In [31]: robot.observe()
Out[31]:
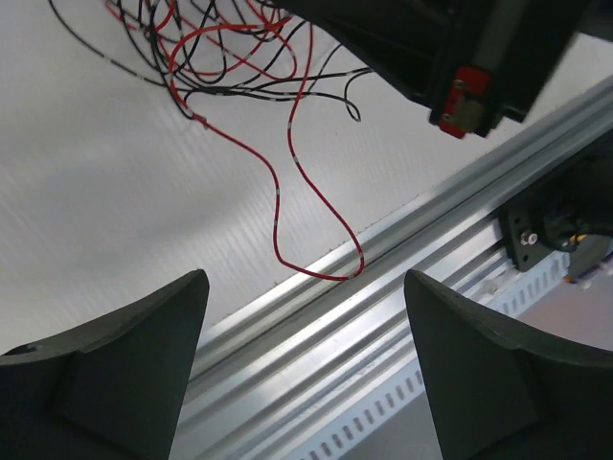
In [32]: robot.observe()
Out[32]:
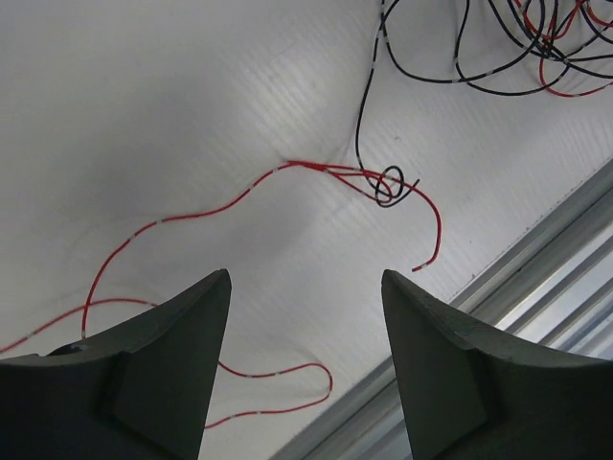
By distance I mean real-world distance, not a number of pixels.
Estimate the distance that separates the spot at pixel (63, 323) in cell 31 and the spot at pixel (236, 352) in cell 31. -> 10.8 cm.
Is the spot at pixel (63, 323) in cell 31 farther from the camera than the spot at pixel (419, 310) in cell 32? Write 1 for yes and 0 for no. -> 1
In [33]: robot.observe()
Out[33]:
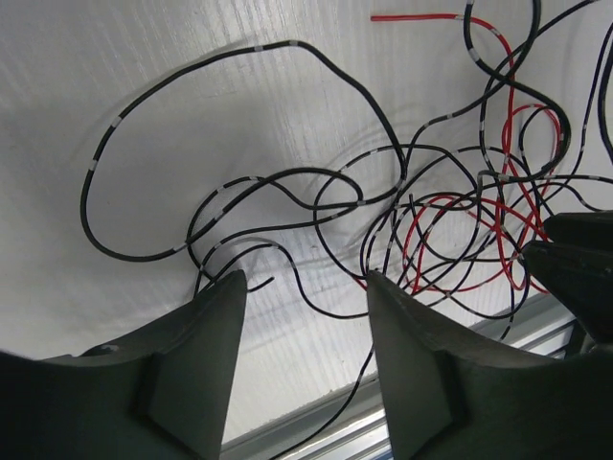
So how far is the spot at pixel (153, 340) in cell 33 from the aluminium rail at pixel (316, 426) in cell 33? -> 18.4 cm.
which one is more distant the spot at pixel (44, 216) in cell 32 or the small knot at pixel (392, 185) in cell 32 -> The small knot at pixel (392, 185) in cell 32.
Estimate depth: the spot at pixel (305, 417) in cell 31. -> 29.1 cm.
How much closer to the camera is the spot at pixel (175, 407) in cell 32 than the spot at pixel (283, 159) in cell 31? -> 14.7 cm.
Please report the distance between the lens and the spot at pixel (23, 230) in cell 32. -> 17.6 cm.
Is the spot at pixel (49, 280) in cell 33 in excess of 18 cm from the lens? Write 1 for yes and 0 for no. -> 0
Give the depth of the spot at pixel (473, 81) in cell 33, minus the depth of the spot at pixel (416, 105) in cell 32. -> -5.2 cm.
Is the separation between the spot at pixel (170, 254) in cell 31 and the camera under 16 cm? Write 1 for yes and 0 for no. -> 0
